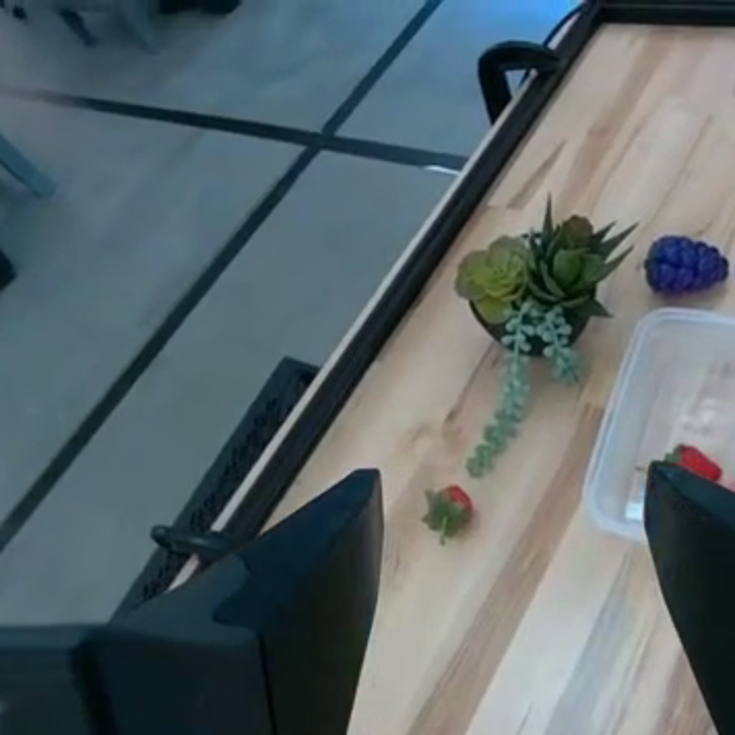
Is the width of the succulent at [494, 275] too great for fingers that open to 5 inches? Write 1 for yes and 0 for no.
0
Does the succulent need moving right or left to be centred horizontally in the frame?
left
